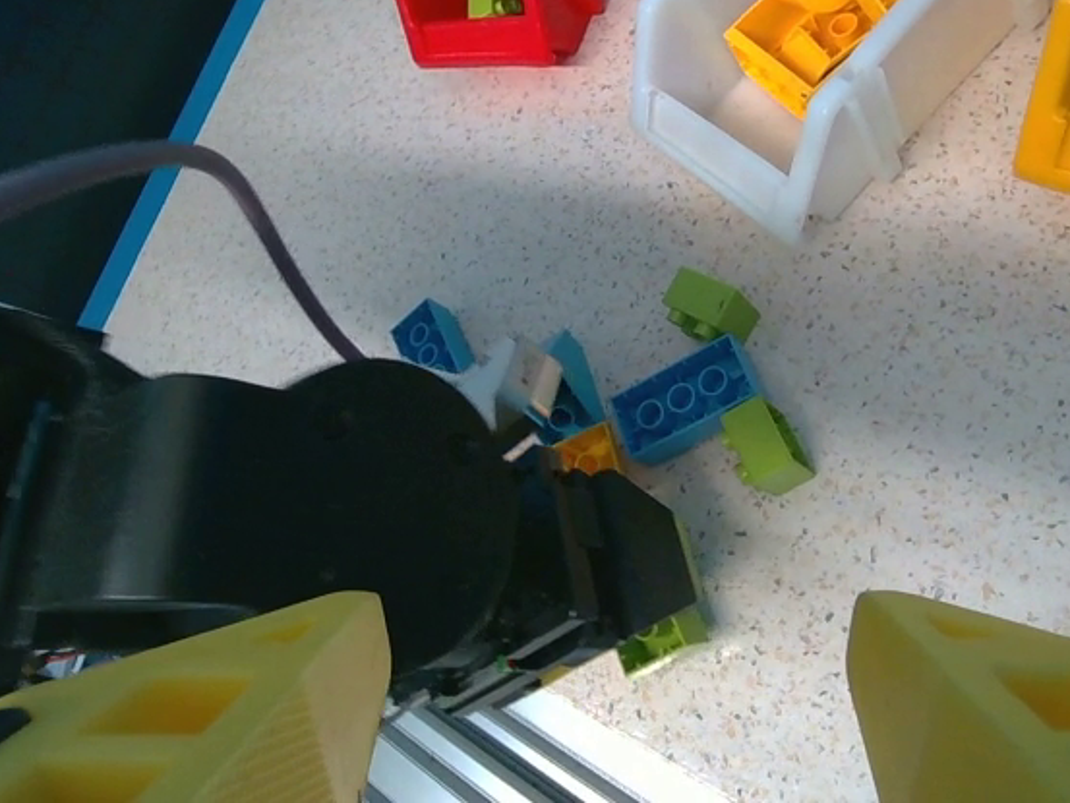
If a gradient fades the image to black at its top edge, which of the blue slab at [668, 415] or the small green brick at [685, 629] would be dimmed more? the blue slab
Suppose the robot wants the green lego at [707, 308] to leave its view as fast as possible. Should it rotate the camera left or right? left
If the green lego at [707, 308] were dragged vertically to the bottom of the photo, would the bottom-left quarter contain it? no
